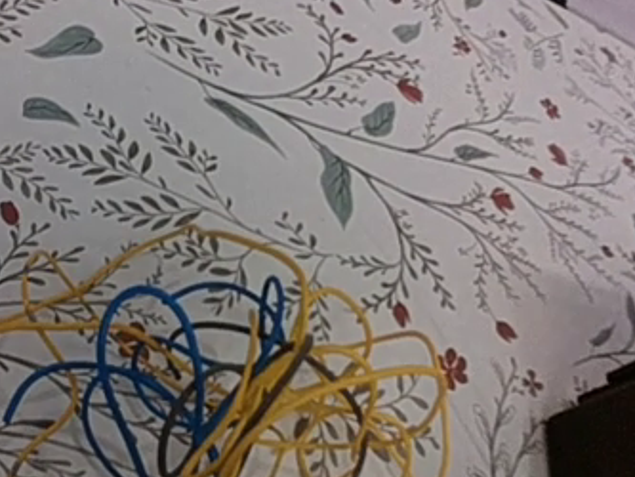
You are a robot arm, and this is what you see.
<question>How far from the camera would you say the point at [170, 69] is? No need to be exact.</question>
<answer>0.27 metres</answer>
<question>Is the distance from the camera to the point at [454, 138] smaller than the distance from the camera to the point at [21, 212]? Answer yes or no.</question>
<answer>No</answer>
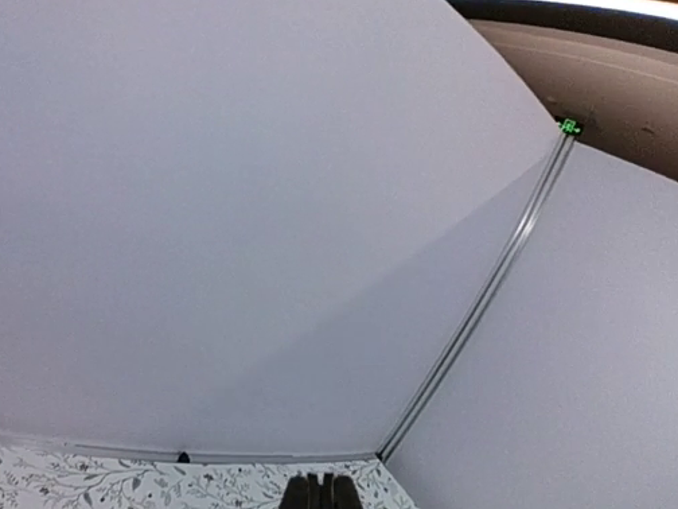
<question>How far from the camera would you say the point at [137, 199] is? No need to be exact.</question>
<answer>0.57 metres</answer>
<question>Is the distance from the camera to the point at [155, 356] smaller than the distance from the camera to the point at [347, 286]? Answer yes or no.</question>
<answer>Yes</answer>
